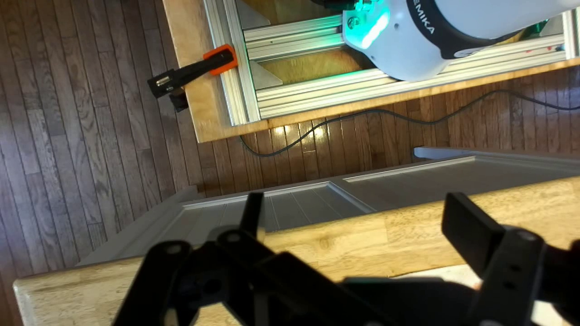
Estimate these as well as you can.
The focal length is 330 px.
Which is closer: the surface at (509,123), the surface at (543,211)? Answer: The nearer to the camera, of the surface at (509,123) and the surface at (543,211), is the surface at (543,211).
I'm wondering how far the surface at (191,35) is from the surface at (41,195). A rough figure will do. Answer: Measured in 3D, the distance from the surface at (41,195) to the surface at (191,35) is 122 centimetres.
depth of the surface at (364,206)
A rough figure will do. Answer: Seen from the camera, the surface at (364,206) lies at a depth of 56 centimetres.
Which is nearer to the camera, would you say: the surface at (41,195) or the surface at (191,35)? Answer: Of the surface at (41,195) and the surface at (191,35), the shallower in depth is the surface at (191,35).
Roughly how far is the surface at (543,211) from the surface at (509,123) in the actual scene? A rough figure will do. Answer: Between the surface at (543,211) and the surface at (509,123), the distance is 123 centimetres.
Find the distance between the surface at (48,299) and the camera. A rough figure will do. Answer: The estimated depth of the surface at (48,299) from the camera is 40 centimetres.
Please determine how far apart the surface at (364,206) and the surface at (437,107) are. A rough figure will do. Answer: The segment joining the surface at (364,206) and the surface at (437,107) has a length of 106 centimetres.
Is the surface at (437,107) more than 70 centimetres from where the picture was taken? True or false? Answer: true
